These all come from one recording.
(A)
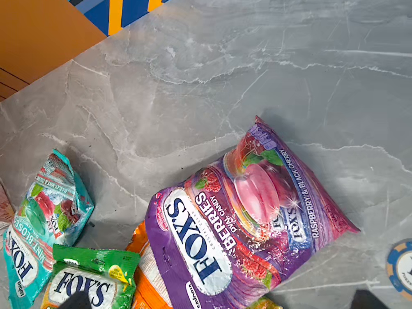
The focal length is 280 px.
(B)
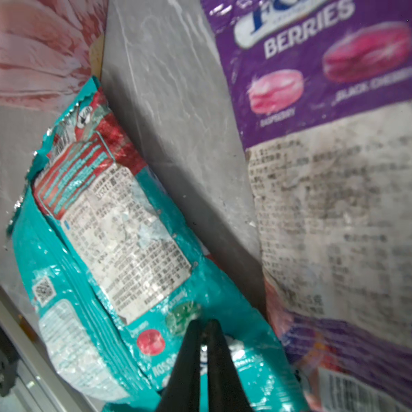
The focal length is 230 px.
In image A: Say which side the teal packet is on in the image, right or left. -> Left.
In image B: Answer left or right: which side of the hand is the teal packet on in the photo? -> Left.
